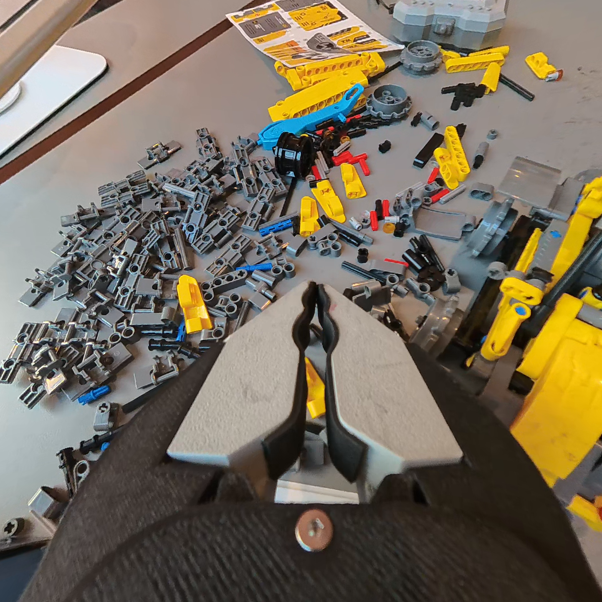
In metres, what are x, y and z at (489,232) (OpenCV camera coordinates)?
(0.109, -0.038, 0.173)

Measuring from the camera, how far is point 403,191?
0.231 meters

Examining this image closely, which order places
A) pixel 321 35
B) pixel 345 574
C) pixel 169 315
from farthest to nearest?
1. pixel 321 35
2. pixel 169 315
3. pixel 345 574

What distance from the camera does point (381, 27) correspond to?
1.169 feet

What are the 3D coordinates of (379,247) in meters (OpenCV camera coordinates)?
(0.056, -0.036, 0.215)

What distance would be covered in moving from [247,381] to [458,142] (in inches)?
10.31

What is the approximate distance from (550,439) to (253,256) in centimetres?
18.7

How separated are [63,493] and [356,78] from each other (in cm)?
35.7

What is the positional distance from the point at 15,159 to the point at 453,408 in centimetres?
39.6

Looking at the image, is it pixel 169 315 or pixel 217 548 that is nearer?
pixel 217 548

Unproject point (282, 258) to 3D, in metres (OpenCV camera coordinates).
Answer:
(-0.011, -0.027, 0.210)

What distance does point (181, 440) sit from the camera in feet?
0.222

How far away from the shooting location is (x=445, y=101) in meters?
0.284

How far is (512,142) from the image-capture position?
252mm

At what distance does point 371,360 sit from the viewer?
0.087 m

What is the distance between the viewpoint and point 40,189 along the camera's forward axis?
27.4 cm

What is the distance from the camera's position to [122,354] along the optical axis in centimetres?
18.8

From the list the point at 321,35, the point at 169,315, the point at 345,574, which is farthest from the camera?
the point at 321,35

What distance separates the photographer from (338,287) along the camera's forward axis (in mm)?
203

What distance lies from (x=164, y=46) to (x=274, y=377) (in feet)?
1.463

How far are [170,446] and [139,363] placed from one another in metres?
0.142

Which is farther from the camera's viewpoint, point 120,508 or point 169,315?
point 169,315
